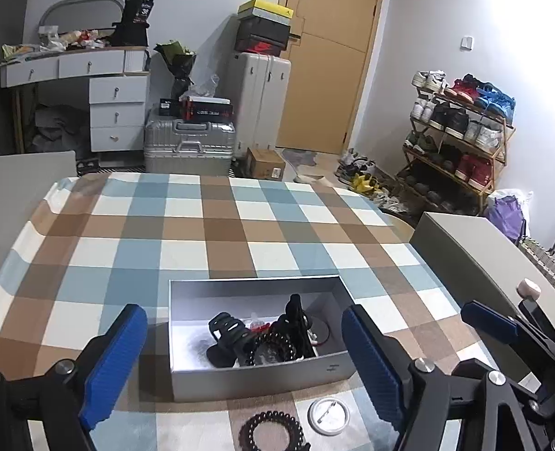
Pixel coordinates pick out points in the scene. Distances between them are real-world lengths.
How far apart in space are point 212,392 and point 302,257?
0.258 m

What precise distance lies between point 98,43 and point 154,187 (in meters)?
1.376

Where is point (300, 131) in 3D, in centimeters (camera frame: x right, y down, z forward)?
(20.8, -80.3, 235.6)

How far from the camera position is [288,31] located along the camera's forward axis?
4.840 ft

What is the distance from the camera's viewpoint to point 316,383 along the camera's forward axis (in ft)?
0.807

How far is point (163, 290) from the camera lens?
31.0 centimetres

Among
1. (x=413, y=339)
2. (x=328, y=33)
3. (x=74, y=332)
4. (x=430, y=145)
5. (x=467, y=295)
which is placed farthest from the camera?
(x=328, y=33)

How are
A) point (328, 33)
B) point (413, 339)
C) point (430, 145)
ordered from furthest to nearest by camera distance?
point (328, 33)
point (430, 145)
point (413, 339)

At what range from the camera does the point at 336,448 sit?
0.639ft

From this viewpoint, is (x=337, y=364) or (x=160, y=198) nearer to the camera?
(x=337, y=364)

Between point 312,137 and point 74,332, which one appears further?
point 312,137

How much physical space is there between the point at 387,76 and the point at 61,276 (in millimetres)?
2547

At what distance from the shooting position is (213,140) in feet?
4.611

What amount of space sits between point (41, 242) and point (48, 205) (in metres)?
0.083

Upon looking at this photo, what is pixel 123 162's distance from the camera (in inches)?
60.01

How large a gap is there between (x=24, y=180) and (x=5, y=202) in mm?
79

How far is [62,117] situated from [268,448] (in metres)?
2.009

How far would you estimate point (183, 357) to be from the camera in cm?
24.3

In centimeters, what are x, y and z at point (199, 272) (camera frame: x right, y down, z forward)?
(-9.9, 6.1, 35.0)

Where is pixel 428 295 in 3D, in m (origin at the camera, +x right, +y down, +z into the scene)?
(0.252, 0.112, 0.413)

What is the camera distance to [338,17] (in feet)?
6.015

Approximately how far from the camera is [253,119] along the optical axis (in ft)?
5.309

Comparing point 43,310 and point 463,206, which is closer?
point 43,310
